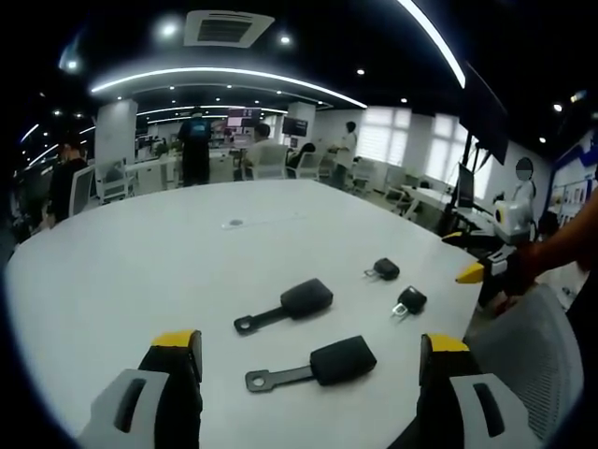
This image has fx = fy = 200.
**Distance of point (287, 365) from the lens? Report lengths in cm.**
21.4 cm

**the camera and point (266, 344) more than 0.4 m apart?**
no

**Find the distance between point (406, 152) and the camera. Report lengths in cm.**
431.5 cm

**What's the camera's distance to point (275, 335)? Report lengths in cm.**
25.5 cm

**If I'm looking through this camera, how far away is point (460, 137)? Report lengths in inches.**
123.6 in

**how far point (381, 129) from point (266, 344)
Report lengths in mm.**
5942 mm

